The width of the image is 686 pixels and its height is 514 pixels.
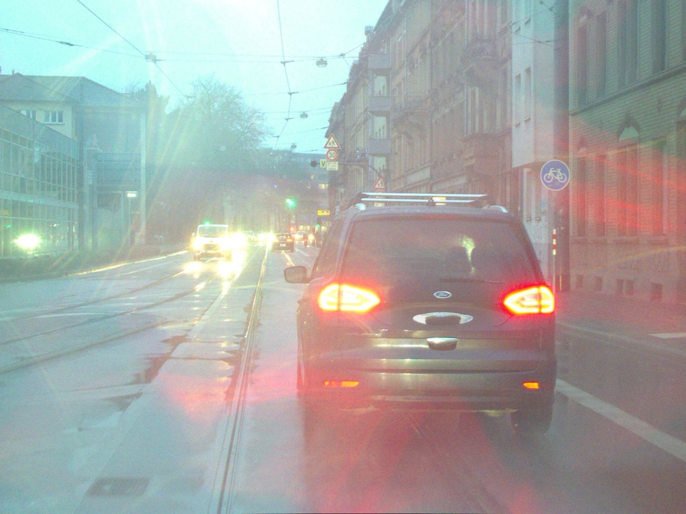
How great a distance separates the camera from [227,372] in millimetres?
9527

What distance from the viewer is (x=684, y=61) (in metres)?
28.8

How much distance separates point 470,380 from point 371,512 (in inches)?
41.9

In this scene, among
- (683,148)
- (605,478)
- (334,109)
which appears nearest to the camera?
(605,478)

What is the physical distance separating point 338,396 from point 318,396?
0.48 feet

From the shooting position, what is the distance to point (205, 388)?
9.57 m

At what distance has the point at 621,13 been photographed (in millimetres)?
34198

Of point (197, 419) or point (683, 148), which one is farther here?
point (683, 148)

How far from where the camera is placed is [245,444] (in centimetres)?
940

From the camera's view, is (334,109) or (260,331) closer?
(260,331)

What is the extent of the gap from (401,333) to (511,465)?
3.70 feet

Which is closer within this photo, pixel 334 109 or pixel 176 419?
pixel 176 419

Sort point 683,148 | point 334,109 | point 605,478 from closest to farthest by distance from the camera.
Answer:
point 605,478, point 683,148, point 334,109

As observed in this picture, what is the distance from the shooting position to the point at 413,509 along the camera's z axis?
378 inches

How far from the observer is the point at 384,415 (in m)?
9.63

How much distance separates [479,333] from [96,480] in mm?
2625

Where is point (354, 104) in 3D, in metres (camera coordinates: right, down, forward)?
(0.58, -7.37, 71.49)

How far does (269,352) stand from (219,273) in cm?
61

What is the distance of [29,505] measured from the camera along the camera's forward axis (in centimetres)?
809

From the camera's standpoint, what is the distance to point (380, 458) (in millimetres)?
9549

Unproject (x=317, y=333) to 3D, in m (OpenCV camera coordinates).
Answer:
(-0.16, 0.50, 9.59)

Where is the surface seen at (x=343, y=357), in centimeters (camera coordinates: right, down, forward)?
(0, 66, 960)

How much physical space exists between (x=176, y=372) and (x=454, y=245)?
2002 mm
